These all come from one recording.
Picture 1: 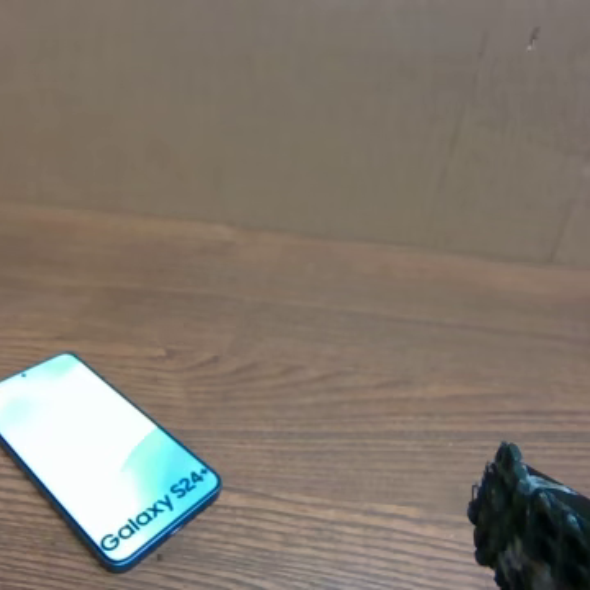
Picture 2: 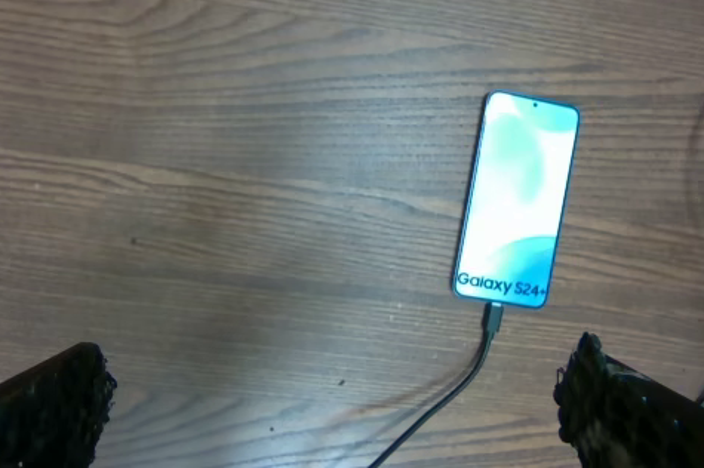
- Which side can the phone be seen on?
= right
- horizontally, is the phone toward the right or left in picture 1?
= left
